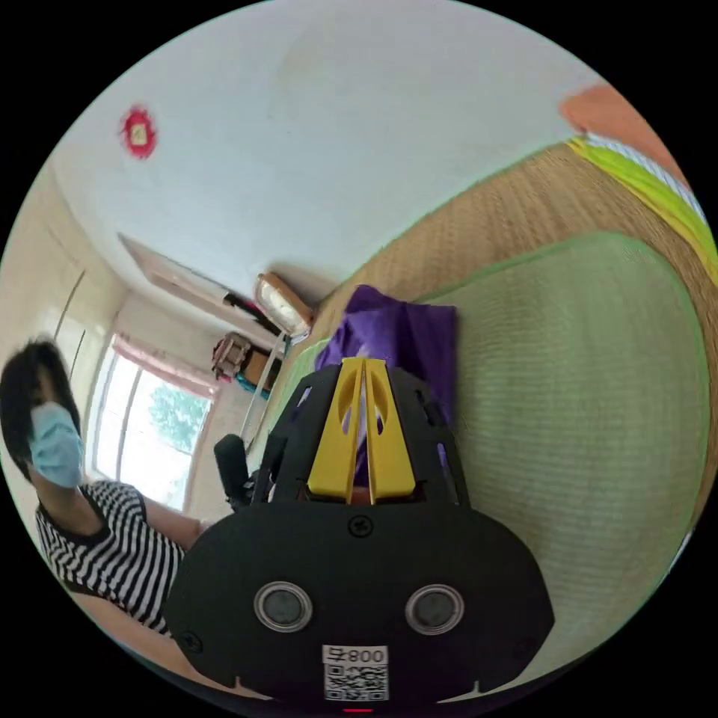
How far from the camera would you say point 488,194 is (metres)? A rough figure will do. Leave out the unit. 0.24
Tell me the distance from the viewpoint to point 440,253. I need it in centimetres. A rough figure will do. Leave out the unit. 31
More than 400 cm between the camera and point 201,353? No
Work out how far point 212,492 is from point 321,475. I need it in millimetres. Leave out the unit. 3315
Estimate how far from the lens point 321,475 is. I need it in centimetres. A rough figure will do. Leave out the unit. 6
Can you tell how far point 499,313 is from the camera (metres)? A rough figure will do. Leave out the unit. 0.18
